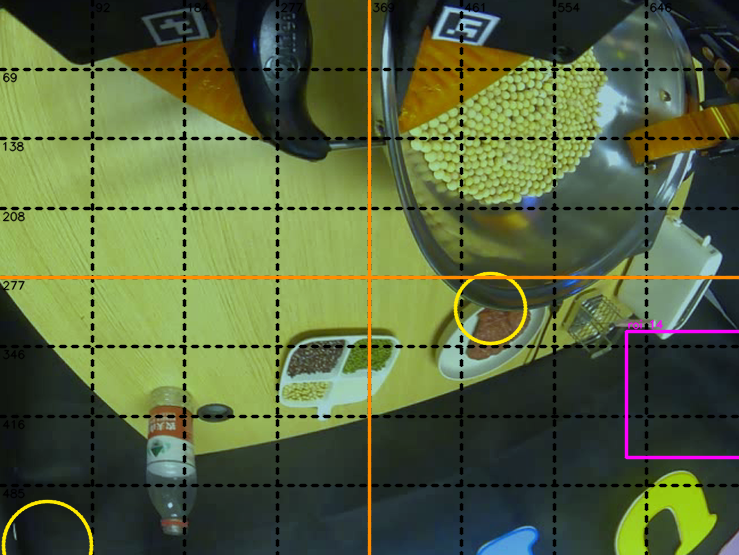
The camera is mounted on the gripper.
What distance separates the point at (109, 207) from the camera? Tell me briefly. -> 24.2 cm from the camera.
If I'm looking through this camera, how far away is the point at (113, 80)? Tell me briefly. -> 17.9 cm from the camera.
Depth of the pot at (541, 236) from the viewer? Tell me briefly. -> 23.0 cm or so.
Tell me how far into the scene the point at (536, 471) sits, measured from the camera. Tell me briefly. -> I'd say 54.7 cm.
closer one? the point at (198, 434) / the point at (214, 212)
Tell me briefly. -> The closer one is the point at (214, 212).
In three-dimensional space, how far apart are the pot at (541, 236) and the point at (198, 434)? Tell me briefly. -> The distance is about 58.6 cm.
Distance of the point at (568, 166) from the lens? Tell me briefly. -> Its depth is about 23.2 cm.
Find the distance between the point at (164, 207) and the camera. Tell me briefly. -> 26.5 cm from the camera.
